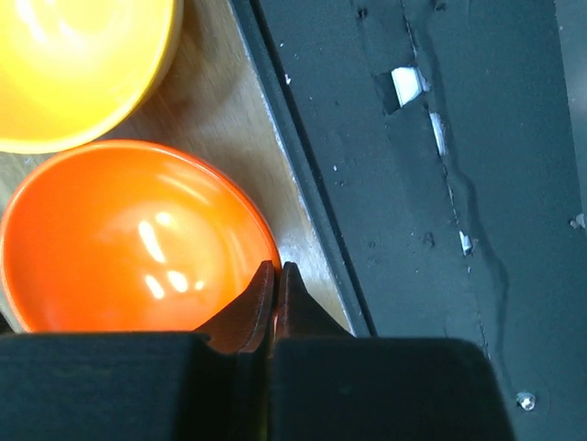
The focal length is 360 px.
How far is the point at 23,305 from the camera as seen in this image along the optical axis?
0.137 metres

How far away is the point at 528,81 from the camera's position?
0.542 feet

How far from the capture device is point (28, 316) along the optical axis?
5.45 inches

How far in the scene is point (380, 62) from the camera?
0.542 feet

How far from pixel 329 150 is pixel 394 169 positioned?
1.35 inches

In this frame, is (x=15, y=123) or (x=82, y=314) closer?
(x=15, y=123)

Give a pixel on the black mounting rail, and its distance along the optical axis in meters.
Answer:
[413,185], 0.183 meters

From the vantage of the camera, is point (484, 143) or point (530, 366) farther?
point (530, 366)

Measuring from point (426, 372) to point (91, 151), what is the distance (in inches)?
5.25

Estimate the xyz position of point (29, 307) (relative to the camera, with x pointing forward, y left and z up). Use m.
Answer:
(0.139, 0.104, -0.032)

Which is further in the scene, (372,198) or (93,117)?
(372,198)

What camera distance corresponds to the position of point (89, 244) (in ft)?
0.503

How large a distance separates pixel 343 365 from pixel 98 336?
2.3 centimetres

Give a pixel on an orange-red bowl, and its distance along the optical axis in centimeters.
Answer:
(128,239), 15.9 centimeters

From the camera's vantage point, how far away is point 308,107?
6.78 inches

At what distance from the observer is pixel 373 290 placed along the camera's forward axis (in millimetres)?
203

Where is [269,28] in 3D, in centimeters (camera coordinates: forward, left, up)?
(16.2, 1.2, 8.9)

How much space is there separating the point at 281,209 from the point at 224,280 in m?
0.049

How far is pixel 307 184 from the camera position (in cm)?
18.5
